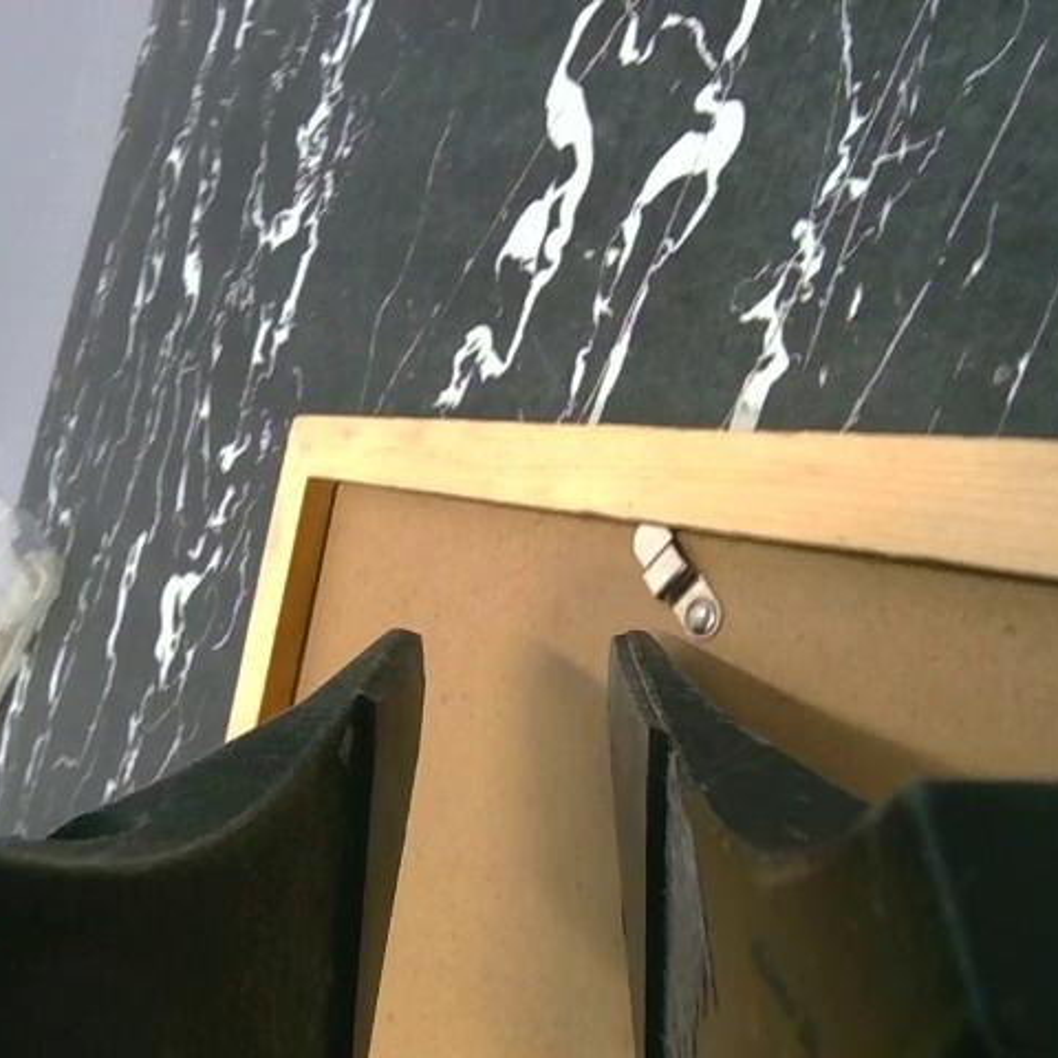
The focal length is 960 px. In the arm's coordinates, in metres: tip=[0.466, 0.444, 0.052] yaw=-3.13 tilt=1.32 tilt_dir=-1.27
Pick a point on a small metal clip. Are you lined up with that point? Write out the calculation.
Small metal clip: at (677, 585)
Going straight down, the gripper lands at: (639, 673)
Error right in the picture: about 0.019 m
Error up in the picture: about 0.011 m
Picture right, in the arm's axes = (cos(yaw), sin(yaw)) = (cos(-3.13), sin(-3.13)) = (-1.000, -0.012)
Picture up, in the arm's axes = (-sin(yaw), cos(yaw)) = (0.012, -1.000)
Move = error right * picture right + error up * picture up = 0.019 * (-1.000, -0.012) + 0.011 * (0.012, -1.000) = (-0.019, -0.011) m
Goal = tip + move = (0.466, 0.444) + (-0.019, -0.011) = (0.447, 0.433) m
Length of the move = sqrt((-0.019)^2 + (-0.011)^2) = 0.022 m
Lined up (within 0.02 m)? 0.022 >= 0.02, so no
